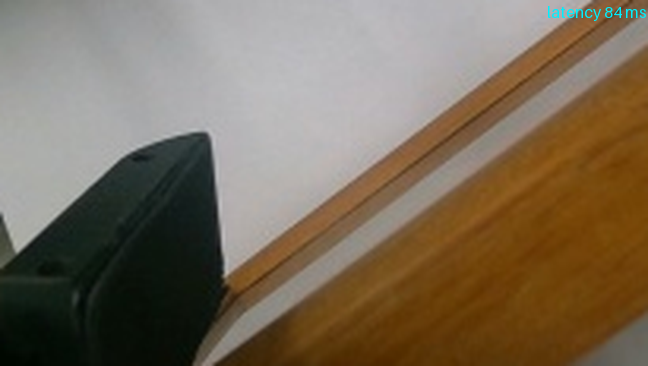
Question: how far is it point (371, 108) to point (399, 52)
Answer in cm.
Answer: 1.9 cm

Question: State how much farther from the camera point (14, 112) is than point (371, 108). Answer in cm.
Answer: 5.7 cm

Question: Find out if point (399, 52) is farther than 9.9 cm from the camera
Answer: yes

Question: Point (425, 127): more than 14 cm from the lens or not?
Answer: yes

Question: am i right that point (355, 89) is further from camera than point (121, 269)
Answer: yes

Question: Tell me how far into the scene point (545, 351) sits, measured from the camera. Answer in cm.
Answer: 7.1 cm

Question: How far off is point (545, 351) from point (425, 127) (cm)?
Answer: 13.0 cm

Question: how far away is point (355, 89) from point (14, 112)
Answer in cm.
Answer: 13.1 cm

